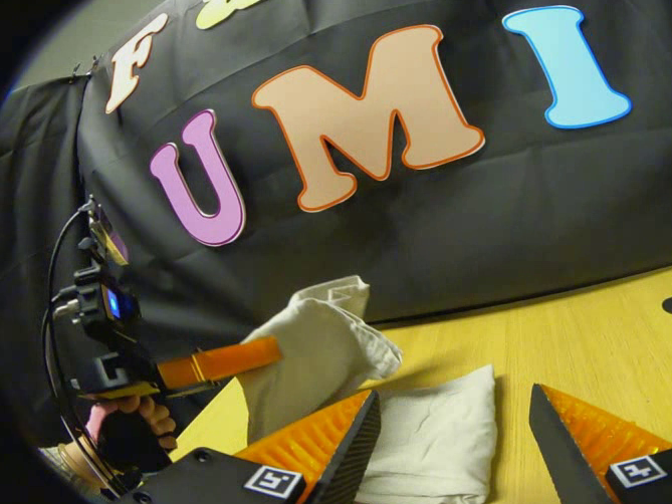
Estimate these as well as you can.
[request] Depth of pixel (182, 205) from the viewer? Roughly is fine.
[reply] 79 cm
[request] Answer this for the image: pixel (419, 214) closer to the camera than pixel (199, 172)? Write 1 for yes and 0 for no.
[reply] 1
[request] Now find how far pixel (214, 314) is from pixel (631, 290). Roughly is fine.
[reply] 106 cm
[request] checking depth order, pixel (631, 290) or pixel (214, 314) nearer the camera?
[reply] pixel (631, 290)
